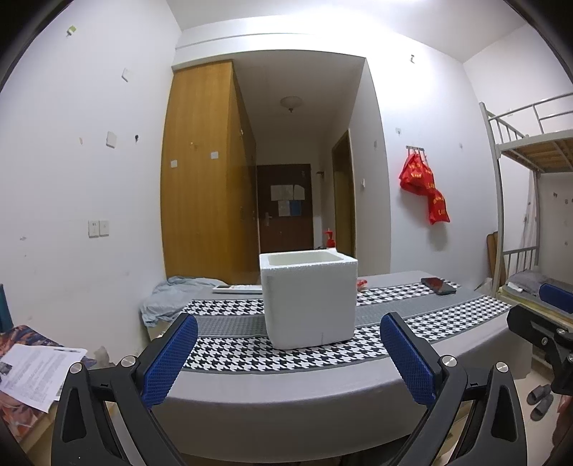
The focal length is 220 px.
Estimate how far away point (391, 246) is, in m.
1.609
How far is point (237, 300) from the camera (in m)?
0.664
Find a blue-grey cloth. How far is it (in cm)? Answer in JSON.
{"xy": [174, 293], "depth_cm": 139.3}
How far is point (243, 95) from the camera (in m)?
2.205
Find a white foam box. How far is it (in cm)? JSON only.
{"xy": [309, 288], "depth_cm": 37.4}
